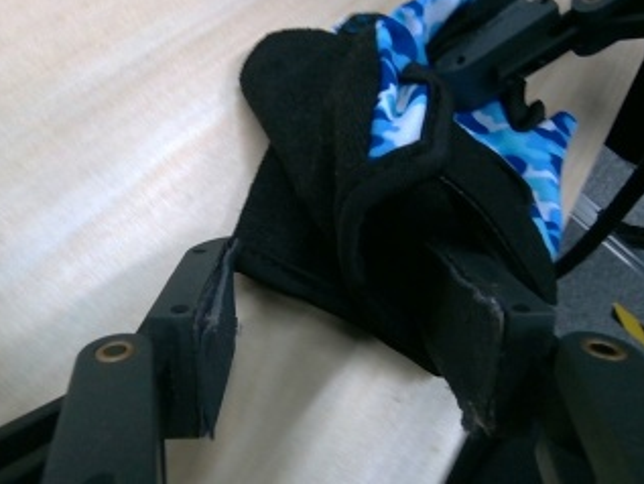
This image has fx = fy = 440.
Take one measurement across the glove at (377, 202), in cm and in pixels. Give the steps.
Physical span ≈ 8.2 cm
Endpoints: (250, 189), (559, 222)
Span in pixels = √((559 − 250)² + (222 − 189)²) = 311 px
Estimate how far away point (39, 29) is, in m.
0.12
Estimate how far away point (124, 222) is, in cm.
11.1
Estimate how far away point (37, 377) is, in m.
0.09
